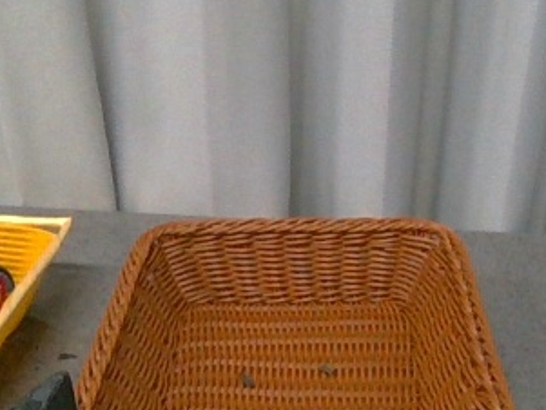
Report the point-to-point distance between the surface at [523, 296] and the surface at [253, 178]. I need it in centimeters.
The distance is about 26.3 centimetres.
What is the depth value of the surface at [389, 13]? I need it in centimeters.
It's 59.9 centimetres away.
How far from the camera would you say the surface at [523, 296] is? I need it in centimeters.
About 59.0 centimetres from the camera.
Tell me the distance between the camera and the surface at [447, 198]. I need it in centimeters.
Somewhere near 71.0 centimetres.
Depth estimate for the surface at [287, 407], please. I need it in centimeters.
Roughly 46.0 centimetres.
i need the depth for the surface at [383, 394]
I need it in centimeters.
I'd estimate 46.7 centimetres.
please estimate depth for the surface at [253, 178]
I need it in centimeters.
About 68.0 centimetres.
